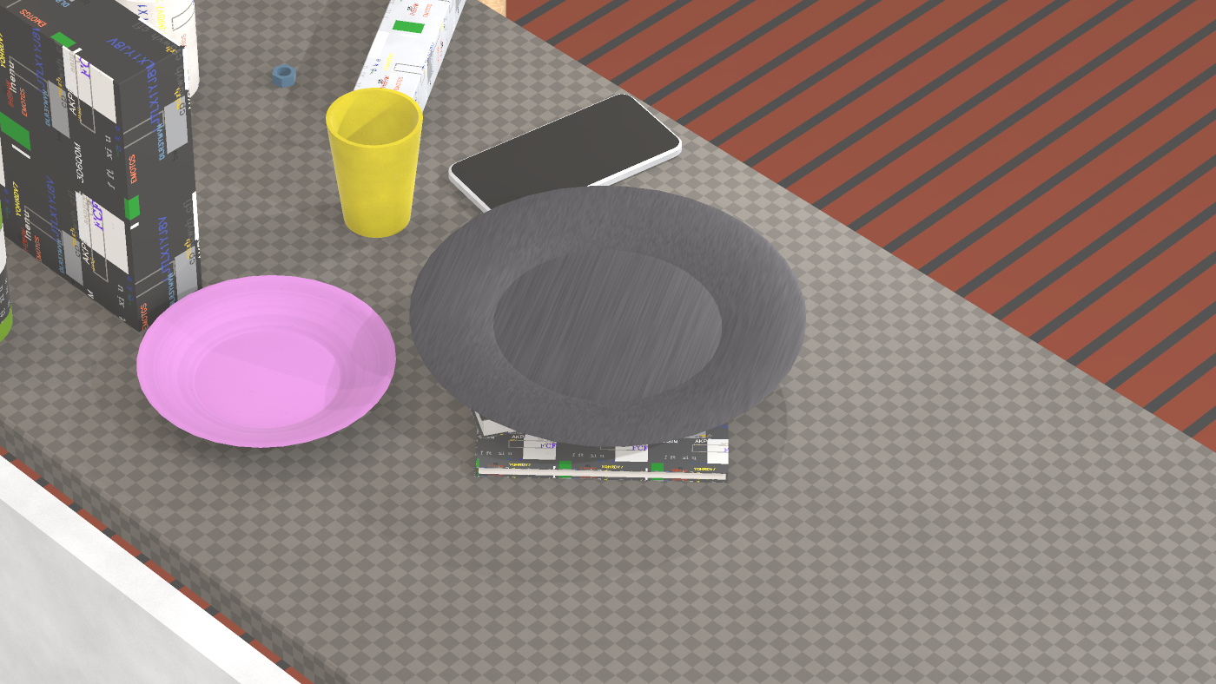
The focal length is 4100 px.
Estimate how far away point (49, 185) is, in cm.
280.3
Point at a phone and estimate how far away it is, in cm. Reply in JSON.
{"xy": [568, 154], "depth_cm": 295.3}
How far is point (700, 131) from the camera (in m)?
4.04
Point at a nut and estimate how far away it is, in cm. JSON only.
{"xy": [284, 75], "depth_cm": 302.9}
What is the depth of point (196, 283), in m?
2.83
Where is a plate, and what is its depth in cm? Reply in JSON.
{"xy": [607, 316], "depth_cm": 278.8}
